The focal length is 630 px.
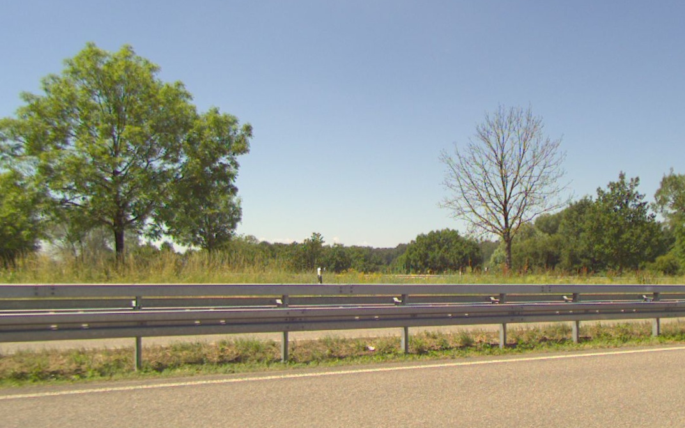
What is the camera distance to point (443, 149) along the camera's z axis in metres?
36.4

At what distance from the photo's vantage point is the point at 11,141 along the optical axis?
2417 centimetres

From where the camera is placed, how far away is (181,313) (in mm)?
8197

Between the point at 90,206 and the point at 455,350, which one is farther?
the point at 90,206

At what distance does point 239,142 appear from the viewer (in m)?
26.1

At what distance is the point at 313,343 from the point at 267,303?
61.7 inches

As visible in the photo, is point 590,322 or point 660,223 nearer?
point 590,322

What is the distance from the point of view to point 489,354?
8.89m

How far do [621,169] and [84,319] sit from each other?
5207 centimetres

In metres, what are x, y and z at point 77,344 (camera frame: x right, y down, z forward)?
(-3.57, 1.70, 8.66)

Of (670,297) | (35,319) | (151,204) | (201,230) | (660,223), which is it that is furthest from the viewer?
(660,223)

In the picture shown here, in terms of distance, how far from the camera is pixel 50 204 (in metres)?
23.9

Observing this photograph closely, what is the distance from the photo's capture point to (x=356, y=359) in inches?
323

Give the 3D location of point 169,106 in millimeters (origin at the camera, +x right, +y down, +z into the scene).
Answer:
(-7304, -4373, 27613)

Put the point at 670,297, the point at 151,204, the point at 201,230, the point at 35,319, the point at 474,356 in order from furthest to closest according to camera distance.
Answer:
the point at 201,230 → the point at 151,204 → the point at 670,297 → the point at 474,356 → the point at 35,319

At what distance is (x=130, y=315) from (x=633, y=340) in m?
8.20

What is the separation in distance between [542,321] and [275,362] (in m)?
6.25

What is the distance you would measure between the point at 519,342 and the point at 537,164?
25151mm

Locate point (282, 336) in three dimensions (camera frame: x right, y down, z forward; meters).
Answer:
(-0.94, 1.85, 9.84)

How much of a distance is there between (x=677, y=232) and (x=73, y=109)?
225 ft

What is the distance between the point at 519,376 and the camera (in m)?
7.31

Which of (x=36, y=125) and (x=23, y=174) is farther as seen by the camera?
(x=23, y=174)

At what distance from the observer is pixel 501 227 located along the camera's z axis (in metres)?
34.8
